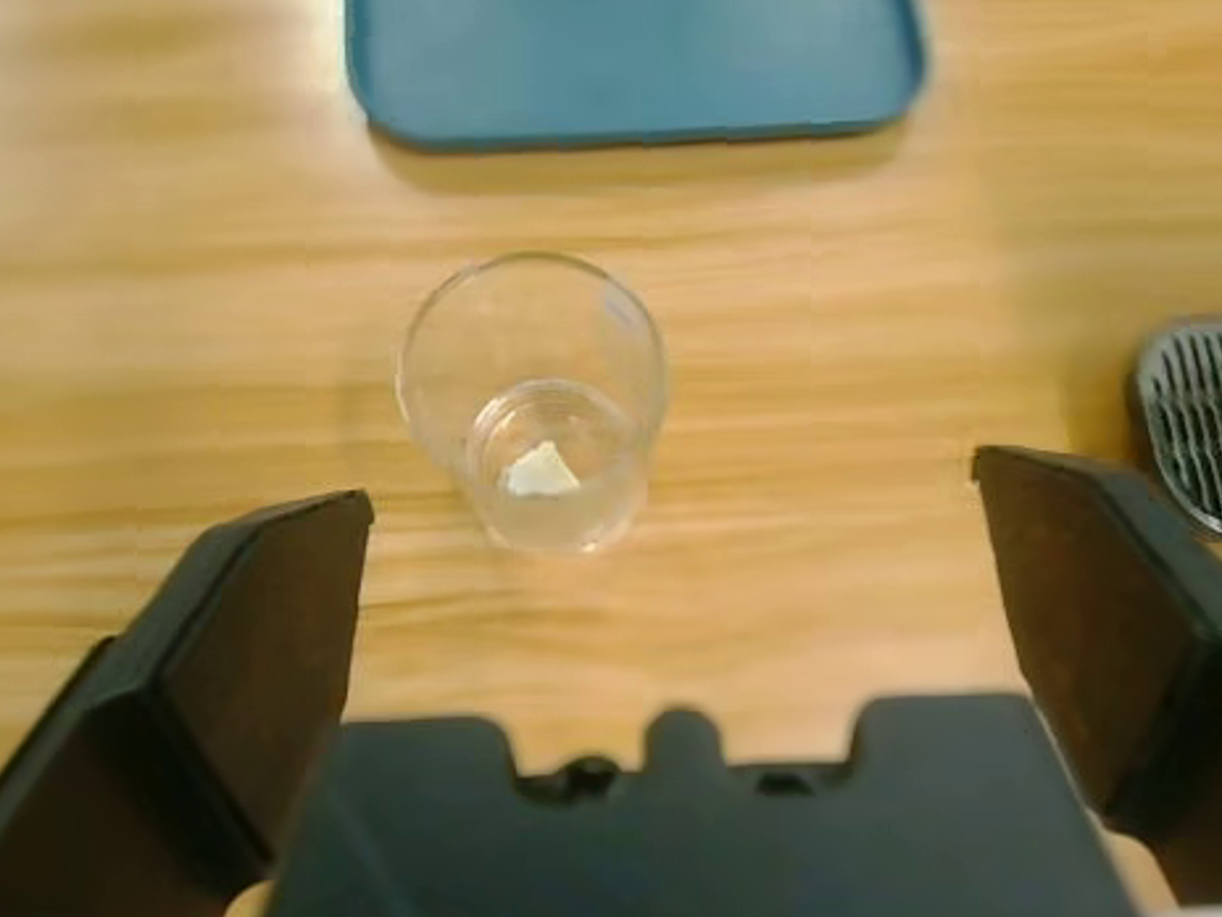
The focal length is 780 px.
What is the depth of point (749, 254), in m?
0.314
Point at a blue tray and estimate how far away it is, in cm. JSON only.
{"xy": [528, 6], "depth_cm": 32.9}
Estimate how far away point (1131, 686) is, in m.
0.082
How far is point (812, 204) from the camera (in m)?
0.321
